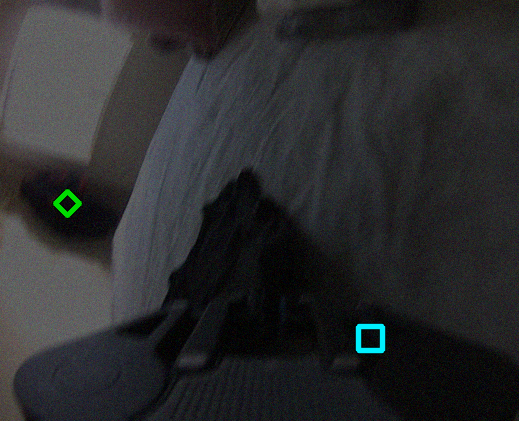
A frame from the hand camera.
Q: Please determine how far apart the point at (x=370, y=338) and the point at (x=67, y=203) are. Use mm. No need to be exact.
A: 2779 mm
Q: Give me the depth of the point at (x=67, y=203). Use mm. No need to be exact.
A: 2067 mm
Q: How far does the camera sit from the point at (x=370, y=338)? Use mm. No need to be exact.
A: 66 mm
